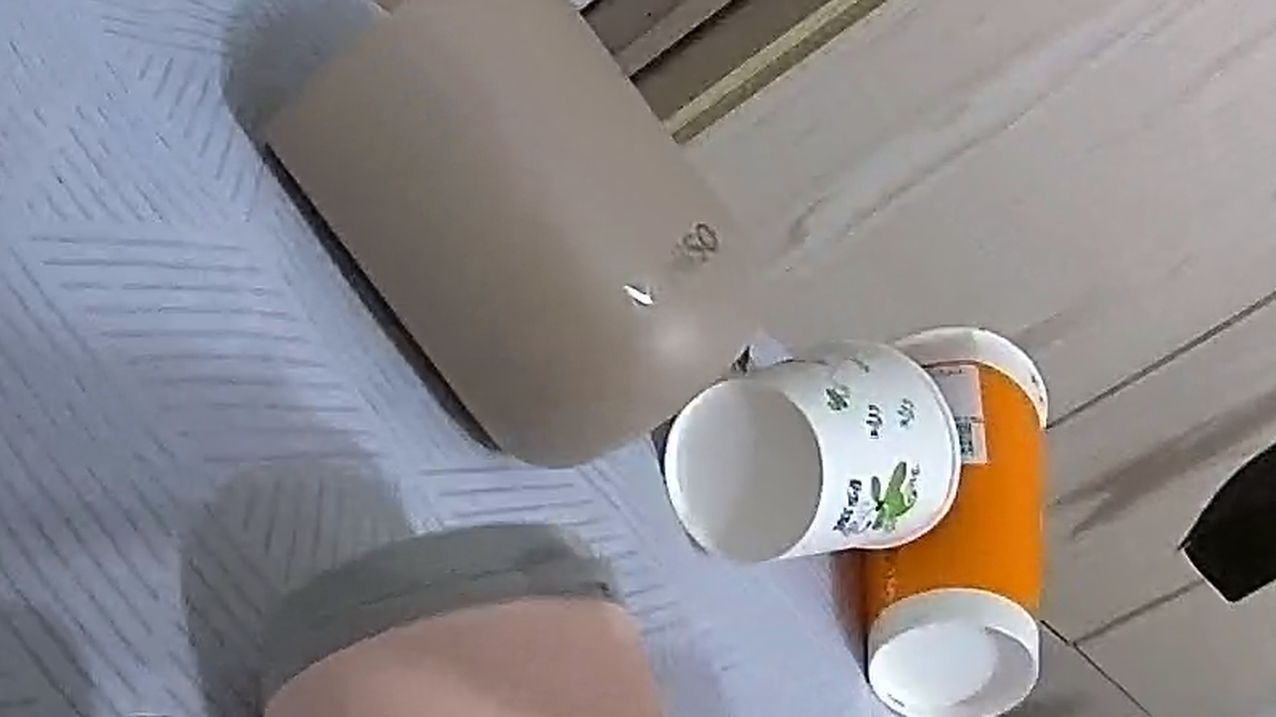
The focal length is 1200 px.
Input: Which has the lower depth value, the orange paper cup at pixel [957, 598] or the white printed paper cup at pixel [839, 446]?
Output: The white printed paper cup.
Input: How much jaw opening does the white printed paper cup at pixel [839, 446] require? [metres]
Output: About 0.056 m.
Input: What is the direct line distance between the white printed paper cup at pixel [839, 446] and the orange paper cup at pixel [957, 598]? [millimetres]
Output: About 90 mm.
